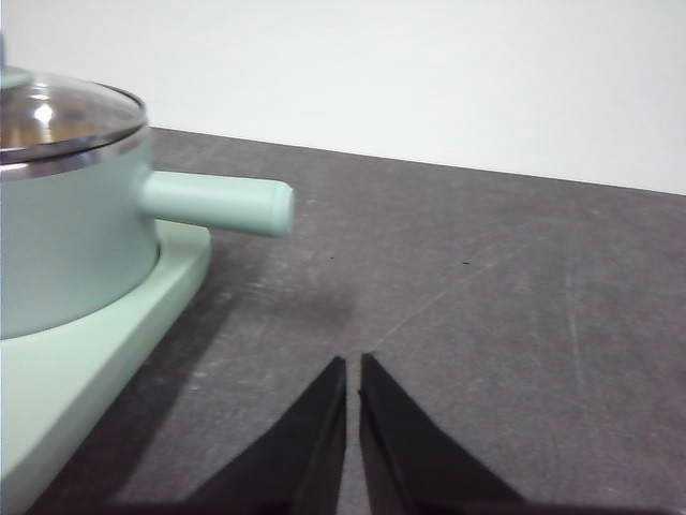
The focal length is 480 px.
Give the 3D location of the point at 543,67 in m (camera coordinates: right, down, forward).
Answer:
(0.256, -0.251, 0.645)

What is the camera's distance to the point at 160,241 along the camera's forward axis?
0.328 m

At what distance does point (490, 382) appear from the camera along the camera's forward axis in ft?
1.063

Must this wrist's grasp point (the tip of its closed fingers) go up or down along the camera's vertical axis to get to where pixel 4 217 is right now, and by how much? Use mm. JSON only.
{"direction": "up", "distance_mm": 46}

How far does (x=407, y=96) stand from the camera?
685 mm

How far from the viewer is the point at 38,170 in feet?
0.689

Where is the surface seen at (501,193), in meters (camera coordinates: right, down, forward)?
(0.197, -0.082, 0.638)

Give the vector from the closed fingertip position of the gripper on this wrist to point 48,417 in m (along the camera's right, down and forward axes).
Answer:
(-0.125, 0.037, 0.075)

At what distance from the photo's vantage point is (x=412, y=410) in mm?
92

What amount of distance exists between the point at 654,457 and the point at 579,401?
5.0 centimetres

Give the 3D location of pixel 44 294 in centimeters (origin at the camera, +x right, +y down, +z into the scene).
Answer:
(-14.9, 1.9, 23.6)

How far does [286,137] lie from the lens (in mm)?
735

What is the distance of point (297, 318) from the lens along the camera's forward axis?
36.5 cm

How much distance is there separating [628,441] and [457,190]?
396 millimetres

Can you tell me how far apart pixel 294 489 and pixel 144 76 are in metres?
0.774

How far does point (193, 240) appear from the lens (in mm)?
337

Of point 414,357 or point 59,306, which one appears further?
point 414,357

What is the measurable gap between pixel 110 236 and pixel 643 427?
0.334m

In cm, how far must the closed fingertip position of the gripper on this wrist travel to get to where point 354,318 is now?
25.0

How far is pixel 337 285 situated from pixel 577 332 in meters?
0.195

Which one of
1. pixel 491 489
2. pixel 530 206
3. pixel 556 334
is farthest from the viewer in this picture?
pixel 530 206

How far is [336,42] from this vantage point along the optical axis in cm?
66.3

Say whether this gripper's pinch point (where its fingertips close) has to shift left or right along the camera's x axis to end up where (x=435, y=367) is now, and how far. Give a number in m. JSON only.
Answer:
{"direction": "right", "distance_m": 0.057}

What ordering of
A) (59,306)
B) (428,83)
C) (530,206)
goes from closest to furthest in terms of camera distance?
(59,306)
(530,206)
(428,83)

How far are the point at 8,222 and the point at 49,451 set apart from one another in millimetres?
99

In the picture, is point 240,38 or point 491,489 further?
point 240,38

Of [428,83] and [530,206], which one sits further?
[428,83]
